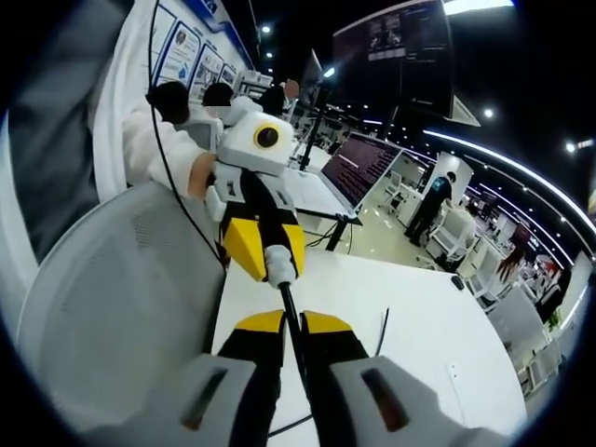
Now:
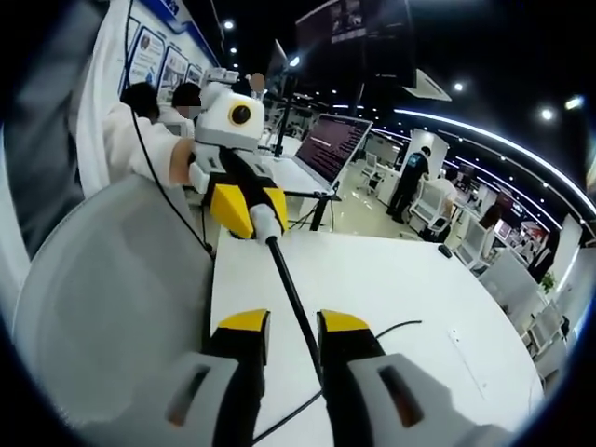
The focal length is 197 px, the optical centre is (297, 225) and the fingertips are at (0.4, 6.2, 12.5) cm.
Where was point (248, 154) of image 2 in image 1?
[271, 178]
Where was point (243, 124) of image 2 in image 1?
[269, 147]
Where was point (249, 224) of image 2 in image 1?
[261, 268]
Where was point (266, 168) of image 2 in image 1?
[289, 197]
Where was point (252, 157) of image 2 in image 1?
[276, 182]
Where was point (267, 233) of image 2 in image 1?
[280, 278]
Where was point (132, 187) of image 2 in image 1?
[149, 195]
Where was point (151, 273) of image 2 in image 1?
[162, 281]
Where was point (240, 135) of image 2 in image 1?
[265, 158]
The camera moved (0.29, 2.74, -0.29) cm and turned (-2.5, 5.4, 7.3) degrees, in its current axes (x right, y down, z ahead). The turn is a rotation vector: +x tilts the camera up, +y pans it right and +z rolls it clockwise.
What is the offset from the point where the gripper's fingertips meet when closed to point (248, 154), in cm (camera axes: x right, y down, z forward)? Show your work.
Match in image 1: (271, 178)
Lens distortion: too large to triangulate
Depth by eye ≈ 21.9 cm
Right of the camera ≈ -5.9 cm
Down from the camera ≈ -8.5 cm
Offset = (right, down, depth) - fingertips = (-5.9, -8.5, 21.9) - (0.4, 6.2, 12.5) = (-6.3, -14.7, 9.4) cm
Between the fingers? no
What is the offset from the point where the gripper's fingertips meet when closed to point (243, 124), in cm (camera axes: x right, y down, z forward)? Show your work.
Match in image 1: (269, 147)
Lens distortion: too large to triangulate
Depth by eye ≈ 19.8 cm
Right of the camera ≈ -6.2 cm
Down from the camera ≈ -11.6 cm
Offset = (right, down, depth) - fingertips = (-6.2, -11.6, 19.8) - (0.4, 6.2, 12.5) = (-6.6, -17.8, 7.3) cm
Between the fingers? no
